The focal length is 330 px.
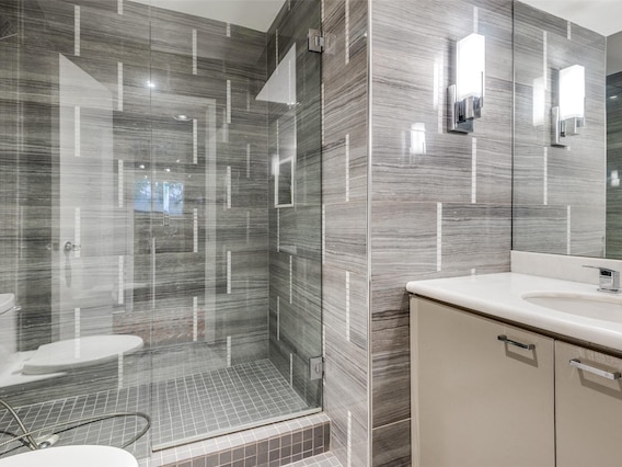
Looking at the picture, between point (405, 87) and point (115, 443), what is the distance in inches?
77.4

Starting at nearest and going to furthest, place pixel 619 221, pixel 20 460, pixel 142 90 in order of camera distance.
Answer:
pixel 20 460
pixel 619 221
pixel 142 90

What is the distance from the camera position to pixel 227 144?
81.3 inches

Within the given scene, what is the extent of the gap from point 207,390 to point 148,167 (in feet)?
4.30

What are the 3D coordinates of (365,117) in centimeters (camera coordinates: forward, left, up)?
(128, -21, 45)

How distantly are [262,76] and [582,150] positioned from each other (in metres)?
1.72

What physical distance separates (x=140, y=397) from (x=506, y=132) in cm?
221

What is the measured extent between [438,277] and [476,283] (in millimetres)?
150

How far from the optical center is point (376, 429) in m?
1.27

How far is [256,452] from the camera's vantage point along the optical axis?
1.41m

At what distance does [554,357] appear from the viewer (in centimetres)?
82

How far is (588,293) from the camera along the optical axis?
1.15 m

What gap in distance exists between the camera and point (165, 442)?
1391mm

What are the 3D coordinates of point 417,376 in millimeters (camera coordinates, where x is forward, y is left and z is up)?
(1263, -405, -545)

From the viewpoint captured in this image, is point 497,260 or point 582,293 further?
point 497,260

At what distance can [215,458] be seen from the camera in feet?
4.41

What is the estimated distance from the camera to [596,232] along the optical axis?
1311 mm

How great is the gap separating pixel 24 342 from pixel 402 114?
205 cm

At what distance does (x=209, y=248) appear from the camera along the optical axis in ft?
6.71

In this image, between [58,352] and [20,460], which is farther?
[58,352]

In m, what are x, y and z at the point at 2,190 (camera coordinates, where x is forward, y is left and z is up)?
(1.49, 1.45, 0.20)

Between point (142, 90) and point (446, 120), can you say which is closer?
point (446, 120)

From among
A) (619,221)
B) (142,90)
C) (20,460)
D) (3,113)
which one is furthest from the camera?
(142,90)
